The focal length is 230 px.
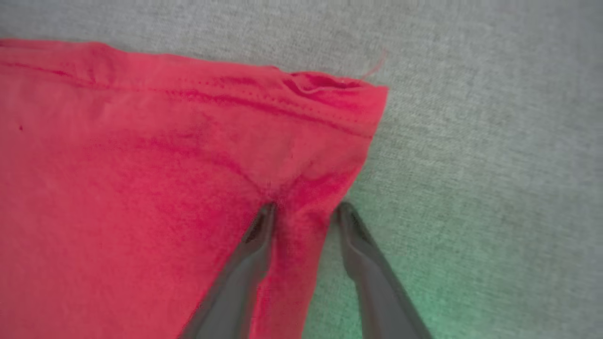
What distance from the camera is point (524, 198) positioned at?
0.094 m

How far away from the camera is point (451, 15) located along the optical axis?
105 millimetres

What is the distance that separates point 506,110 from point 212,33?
14.1 cm

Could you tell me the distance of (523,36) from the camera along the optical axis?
3.97 inches

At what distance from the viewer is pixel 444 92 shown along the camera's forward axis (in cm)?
10.3

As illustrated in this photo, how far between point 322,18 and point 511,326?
6.17 inches

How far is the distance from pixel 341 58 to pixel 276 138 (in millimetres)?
48

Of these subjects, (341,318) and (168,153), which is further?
(168,153)

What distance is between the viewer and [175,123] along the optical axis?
117mm

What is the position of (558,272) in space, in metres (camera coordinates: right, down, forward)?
(0.105, 0.043, 0.090)

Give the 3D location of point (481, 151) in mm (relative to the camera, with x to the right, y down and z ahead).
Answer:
(78, -7, 99)

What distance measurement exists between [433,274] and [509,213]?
40mm

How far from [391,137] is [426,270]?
59 millimetres

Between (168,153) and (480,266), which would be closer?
(480,266)

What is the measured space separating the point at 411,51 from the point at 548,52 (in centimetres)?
6.1

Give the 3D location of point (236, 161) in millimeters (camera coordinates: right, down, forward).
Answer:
(-30, -3, 111)

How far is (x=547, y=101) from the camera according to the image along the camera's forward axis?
0.319 feet

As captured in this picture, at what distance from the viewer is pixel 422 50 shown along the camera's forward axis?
0.105 m

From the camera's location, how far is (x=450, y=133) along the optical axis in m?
0.101

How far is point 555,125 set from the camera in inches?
3.76
